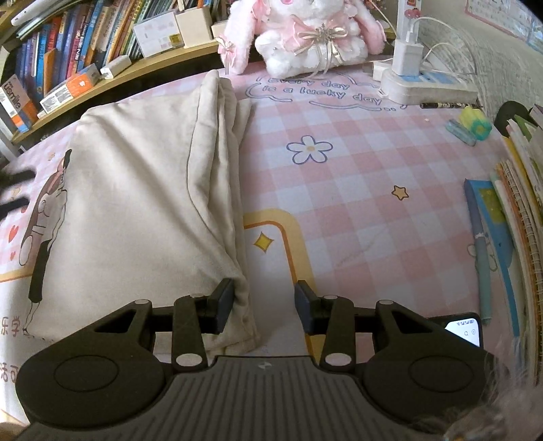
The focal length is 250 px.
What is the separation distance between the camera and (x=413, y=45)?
0.677ft

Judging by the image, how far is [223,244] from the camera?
17.6 centimetres

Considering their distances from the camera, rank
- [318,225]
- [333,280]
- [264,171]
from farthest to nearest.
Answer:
[264,171], [318,225], [333,280]

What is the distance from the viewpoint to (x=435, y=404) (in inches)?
1.38

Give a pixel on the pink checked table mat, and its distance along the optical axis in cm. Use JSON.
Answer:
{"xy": [356, 176], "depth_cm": 21.1}

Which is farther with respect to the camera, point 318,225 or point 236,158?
point 236,158

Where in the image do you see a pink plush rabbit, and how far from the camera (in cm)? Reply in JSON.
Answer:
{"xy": [305, 34], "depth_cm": 25.5}

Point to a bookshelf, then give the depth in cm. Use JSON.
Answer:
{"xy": [85, 51], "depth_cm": 32.8}

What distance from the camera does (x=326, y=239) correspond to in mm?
185

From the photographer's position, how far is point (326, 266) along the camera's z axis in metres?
0.174

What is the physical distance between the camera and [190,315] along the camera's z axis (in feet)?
0.259

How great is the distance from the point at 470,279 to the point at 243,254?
7.25 inches

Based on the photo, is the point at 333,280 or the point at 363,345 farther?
the point at 333,280

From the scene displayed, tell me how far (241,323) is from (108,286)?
11.8cm

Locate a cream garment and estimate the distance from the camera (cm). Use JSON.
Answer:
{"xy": [136, 204], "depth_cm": 20.3}

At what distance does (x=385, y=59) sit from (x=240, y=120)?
0.906 feet

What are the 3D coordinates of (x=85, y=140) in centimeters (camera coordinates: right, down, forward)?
(-23.5, -11.3, 26.1)

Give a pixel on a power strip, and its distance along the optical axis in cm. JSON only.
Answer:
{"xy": [428, 85], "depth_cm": 23.7}

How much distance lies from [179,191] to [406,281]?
0.631ft

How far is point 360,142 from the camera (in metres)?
0.232

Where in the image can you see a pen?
(482, 265)

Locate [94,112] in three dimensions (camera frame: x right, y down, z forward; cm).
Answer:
(-25.5, -17.3, 29.3)

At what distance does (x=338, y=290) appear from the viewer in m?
0.164
